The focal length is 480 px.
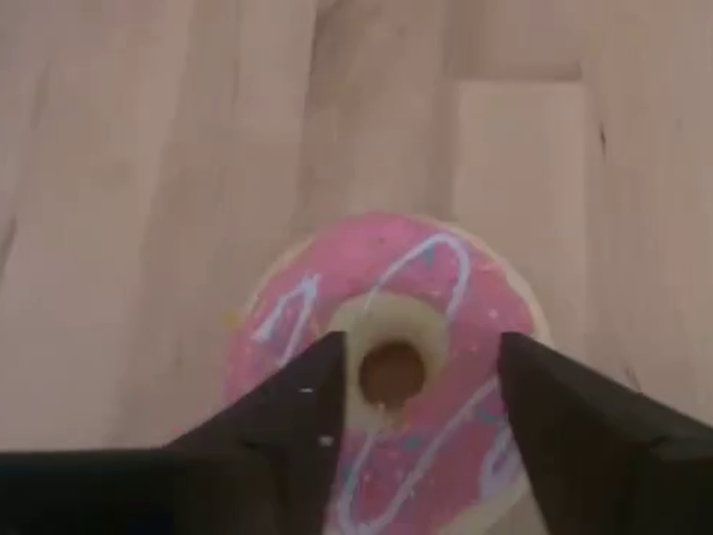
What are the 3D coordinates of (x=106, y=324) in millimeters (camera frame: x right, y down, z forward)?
(-77, 18, 154)

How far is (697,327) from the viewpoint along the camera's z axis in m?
0.131

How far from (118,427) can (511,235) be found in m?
0.130

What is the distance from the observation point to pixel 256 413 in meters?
0.068

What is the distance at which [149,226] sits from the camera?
0.524 ft

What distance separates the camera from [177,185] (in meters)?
0.162

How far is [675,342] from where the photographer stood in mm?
131

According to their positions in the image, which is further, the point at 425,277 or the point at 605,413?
the point at 425,277

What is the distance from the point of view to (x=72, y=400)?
0.489 feet

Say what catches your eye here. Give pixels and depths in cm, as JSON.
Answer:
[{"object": "pink donut", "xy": [386, 363], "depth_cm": 11.8}]

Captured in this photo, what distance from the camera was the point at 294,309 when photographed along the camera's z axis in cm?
11.5

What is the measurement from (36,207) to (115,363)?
62 mm

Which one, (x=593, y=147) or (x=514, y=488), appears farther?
(x=593, y=147)

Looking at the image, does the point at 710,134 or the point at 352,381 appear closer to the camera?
the point at 352,381

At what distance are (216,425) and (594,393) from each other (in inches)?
2.21

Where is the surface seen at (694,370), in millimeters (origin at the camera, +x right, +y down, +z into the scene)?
(94, 29, 128)

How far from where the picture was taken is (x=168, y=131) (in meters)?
0.168

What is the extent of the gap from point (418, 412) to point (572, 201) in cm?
8.2
